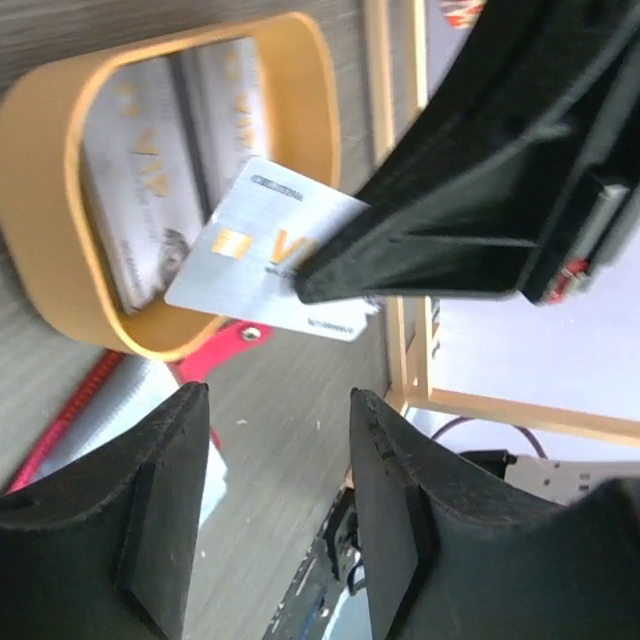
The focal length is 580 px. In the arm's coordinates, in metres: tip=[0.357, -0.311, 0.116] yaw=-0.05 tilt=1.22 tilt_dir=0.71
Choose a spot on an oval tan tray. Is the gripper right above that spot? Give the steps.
Oval tan tray: at (22, 174)
Going straight down, the gripper lands at: (8, 353)
Gap right in the image ≈ -0.011 m, after correcting for the viewing angle (in raw pixels, the point is right of the landing spot)
Gap up in the image ≈ 0.057 m
Image right, in the arm's axes = (cos(yaw), sin(yaw)) = (cos(-0.05), sin(-0.05)) = (0.999, -0.050)
Image up, in the arm's axes = (-sin(yaw), cos(yaw)) = (0.050, 0.999)
Move = gap right × image right + gap up × image up = -0.011 × (0.999, -0.050) + 0.057 × (0.050, 0.999) = (-0.008, 0.057) m
Goal = tip + move = (0.357, -0.311) + (-0.008, 0.057) = (0.349, -0.254) m
Length of the move = √((-0.008)² + 0.057²) = 0.058 m
Lined up (within 0.02 m)? 0.058 ≥ 0.02, so no
